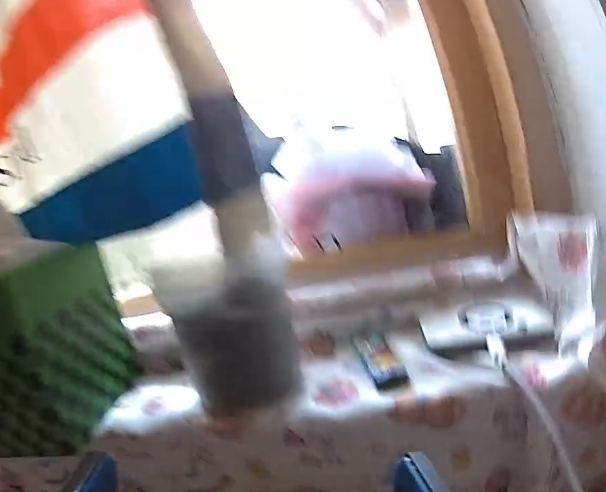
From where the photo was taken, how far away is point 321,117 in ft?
1.454

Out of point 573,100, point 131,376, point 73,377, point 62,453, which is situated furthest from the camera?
point 131,376

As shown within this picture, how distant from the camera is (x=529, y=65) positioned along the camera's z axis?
314 mm

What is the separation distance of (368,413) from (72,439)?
19.9 centimetres

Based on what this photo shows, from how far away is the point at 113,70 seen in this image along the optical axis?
0.234 m

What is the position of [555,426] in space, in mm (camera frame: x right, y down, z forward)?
(165, 103, 218)

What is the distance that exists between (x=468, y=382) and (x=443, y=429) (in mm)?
33

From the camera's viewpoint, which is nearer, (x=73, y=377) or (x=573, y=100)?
(x=73, y=377)

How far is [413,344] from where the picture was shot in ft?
0.965

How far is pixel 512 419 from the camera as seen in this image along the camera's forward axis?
0.755 feet

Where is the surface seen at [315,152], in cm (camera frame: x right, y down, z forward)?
(1.4, -9.7, 43.1)

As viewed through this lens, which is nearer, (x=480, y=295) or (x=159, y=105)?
(x=159, y=105)

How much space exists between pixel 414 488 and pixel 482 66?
15.26 inches

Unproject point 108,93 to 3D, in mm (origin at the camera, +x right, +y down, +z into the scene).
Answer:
(-120, -106, 244)

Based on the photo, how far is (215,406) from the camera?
26.6cm

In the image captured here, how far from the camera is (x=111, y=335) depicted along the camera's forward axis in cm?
32.5

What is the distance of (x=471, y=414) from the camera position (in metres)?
0.229

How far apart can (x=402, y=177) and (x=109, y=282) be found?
11.94 inches

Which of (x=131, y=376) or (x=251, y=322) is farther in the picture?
(x=131, y=376)

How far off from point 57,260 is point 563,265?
0.375m

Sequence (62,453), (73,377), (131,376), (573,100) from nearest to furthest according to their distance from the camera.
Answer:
1. (62,453)
2. (73,377)
3. (573,100)
4. (131,376)

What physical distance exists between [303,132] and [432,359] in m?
0.274

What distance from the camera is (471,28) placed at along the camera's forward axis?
35.3 cm
